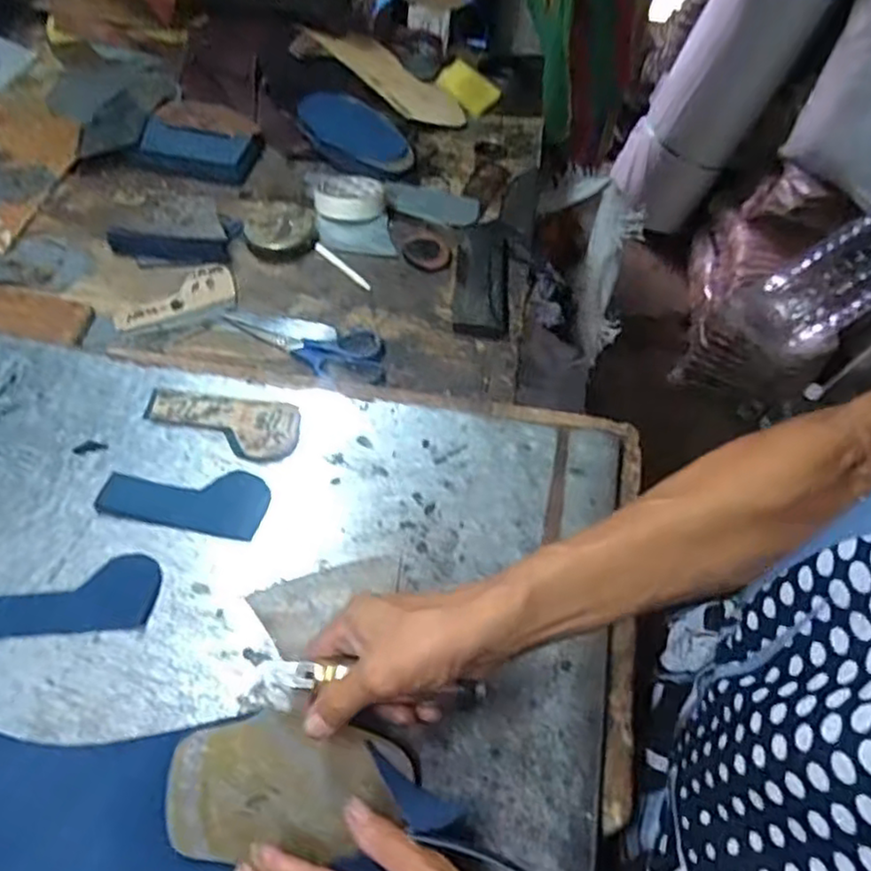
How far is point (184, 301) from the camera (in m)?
0.708
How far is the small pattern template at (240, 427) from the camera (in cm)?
59.3
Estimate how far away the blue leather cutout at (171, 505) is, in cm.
55.4
